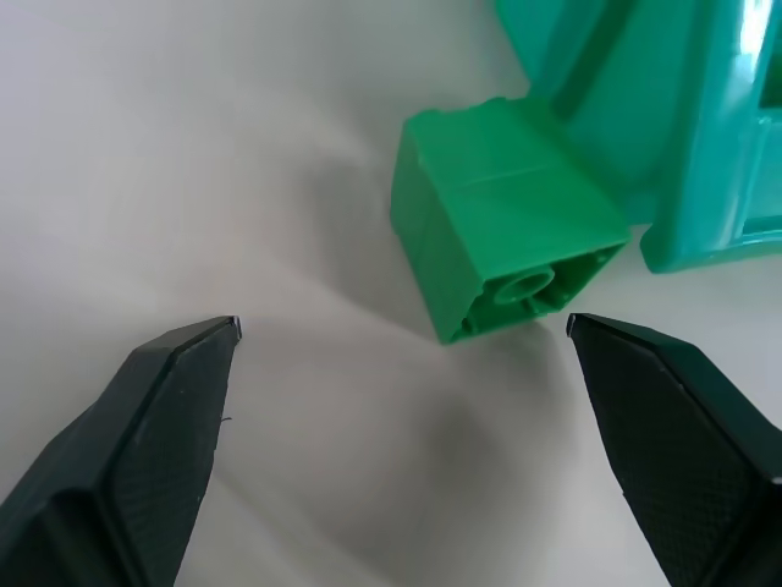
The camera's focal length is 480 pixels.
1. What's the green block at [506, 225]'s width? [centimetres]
about 4.2 centimetres
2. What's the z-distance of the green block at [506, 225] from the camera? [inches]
about 3.4 inches
